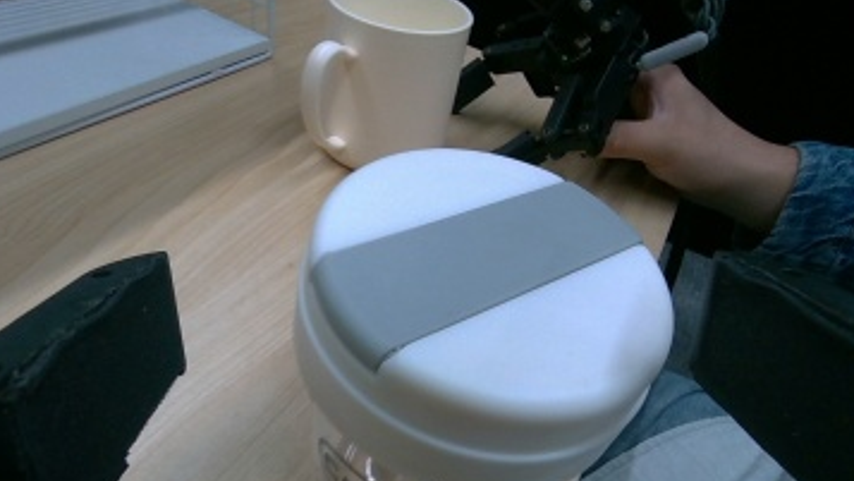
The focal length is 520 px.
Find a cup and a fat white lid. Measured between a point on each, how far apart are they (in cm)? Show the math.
Cup: pixel (379, 77), depth ≈ 27.1 cm
Fat white lid: pixel (486, 324), depth ≈ 9.7 cm
Offset across the image ≈ 11.8 cm
Depth offset = 27.1 − 9.7 = 17.4 cm
Total distance = √(offset across the image² + depth offset²) = √(11.8² + 17.4²) = 21.0 cm
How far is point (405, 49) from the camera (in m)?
0.259
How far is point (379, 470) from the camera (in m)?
0.119
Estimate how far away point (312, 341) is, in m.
0.104
